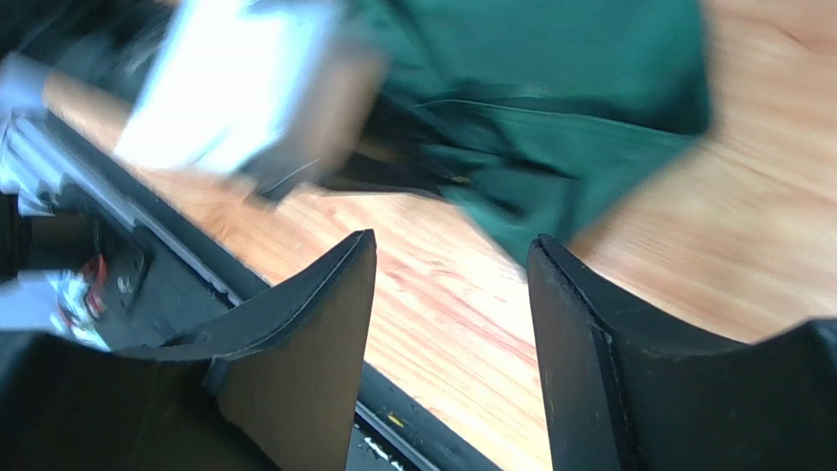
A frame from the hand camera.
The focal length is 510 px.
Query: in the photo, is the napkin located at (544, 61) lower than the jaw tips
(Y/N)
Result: N.
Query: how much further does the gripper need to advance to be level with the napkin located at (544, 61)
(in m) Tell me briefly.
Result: Approximately 0.149 meters.
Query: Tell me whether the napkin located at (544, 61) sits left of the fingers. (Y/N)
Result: N
